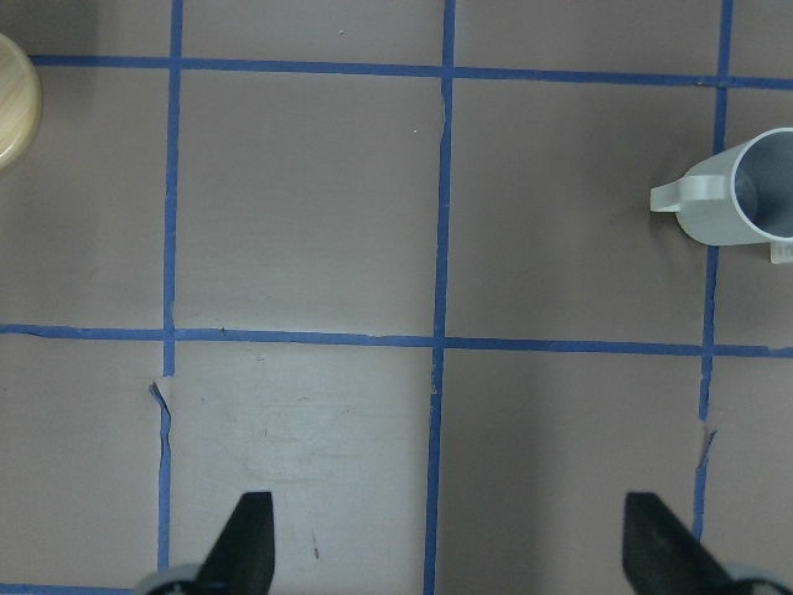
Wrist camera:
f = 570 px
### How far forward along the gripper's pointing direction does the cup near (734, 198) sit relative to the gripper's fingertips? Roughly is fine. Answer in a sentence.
The gripper's remaining advance to be level with the cup near (734, 198) is 27cm.

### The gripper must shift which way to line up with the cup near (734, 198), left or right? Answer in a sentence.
From the hand's current position, the cup near (734, 198) is to the right.

